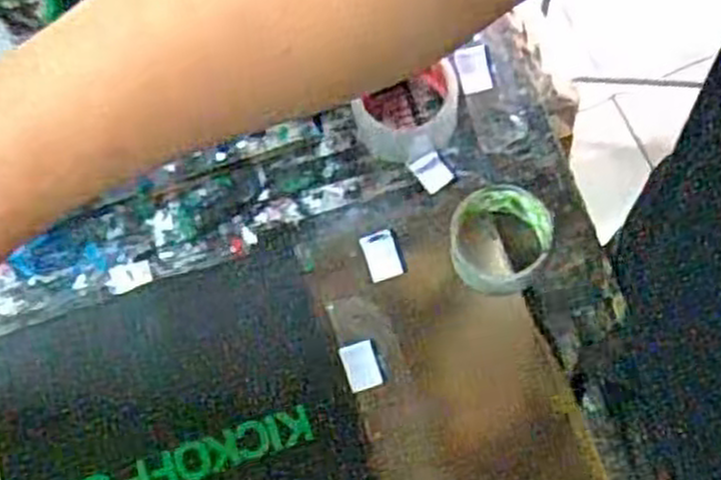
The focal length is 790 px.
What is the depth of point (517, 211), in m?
0.654
